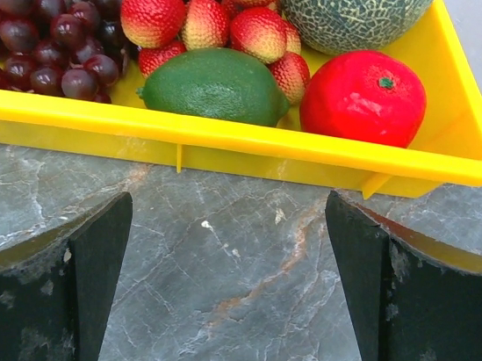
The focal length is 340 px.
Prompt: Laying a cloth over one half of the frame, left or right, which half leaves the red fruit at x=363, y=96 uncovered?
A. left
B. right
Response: A.

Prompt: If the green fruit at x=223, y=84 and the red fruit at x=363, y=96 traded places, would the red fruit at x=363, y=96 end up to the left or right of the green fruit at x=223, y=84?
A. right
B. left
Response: B.

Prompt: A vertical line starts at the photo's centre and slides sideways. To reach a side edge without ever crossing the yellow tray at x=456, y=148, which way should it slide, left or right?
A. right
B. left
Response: B.

